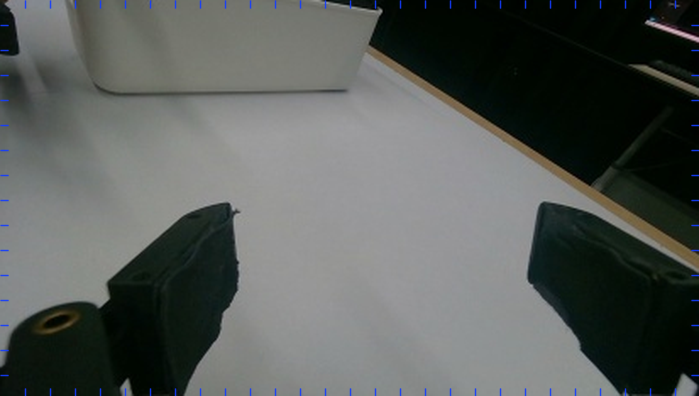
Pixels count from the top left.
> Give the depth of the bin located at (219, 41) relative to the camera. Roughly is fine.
approximately 31 centimeters
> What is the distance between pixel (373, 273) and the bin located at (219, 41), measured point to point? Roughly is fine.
approximately 23 centimeters
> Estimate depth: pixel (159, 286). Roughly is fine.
approximately 6 centimeters
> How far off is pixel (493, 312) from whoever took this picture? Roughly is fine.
approximately 23 centimeters
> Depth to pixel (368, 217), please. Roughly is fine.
approximately 27 centimeters
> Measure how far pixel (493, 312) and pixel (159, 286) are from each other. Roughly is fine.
approximately 22 centimeters
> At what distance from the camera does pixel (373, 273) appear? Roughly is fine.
approximately 23 centimeters
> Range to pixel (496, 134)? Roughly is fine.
approximately 54 centimeters
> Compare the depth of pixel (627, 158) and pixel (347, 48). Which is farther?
pixel (627, 158)
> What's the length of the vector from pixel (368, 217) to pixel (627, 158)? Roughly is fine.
approximately 157 centimeters
